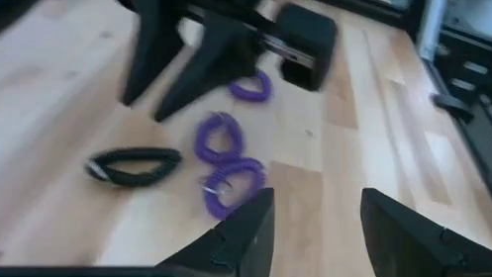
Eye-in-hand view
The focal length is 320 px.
Which direction should the black spring keychain at [166, 155] be nudged, left or right, to bring it sideways toward the purple spring keychain at [254, 96] in the picture?
Options: right | left
right
If the photo were a map with north at the top, would the black spring keychain at [166, 155] be north of the purple spring keychain at [254, 96]?
Options: no | yes
no
If a level laser beam moves downward across the image from its top, which of the black spring keychain at [166, 155] or the purple spring keychain at [254, 96] does it cross first?
Options: the purple spring keychain | the black spring keychain
the purple spring keychain
